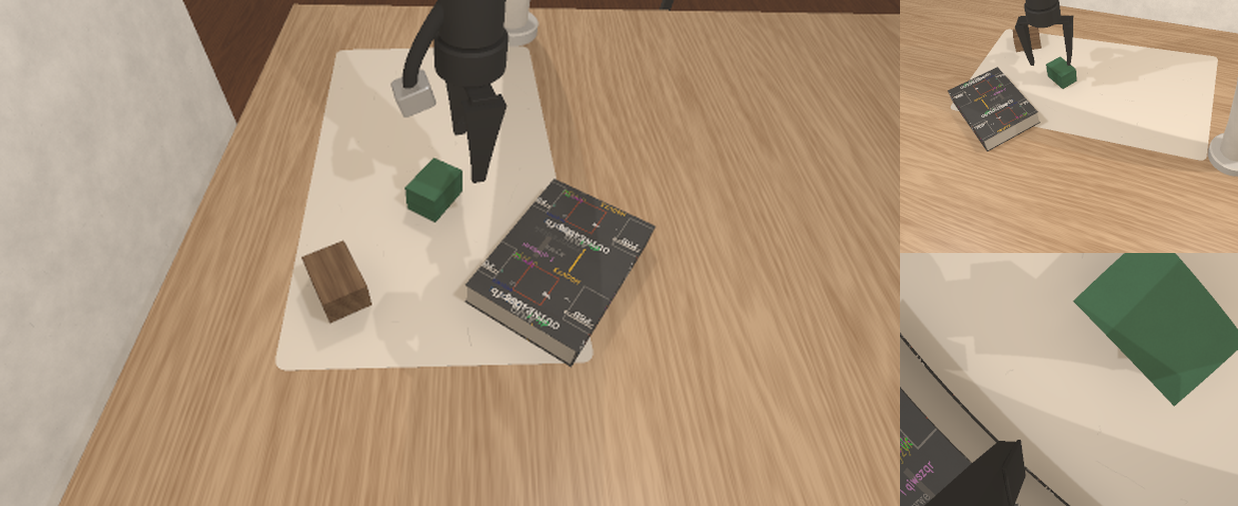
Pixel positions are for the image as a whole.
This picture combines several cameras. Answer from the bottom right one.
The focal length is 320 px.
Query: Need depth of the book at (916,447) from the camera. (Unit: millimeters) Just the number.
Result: 157
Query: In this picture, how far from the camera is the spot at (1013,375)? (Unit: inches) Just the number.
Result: 6.9
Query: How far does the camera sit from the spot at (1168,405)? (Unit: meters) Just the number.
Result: 0.171
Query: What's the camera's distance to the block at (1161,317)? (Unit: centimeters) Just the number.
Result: 12.1
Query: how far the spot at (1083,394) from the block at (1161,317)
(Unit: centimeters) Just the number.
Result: 6.9
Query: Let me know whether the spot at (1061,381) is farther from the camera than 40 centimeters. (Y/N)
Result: N
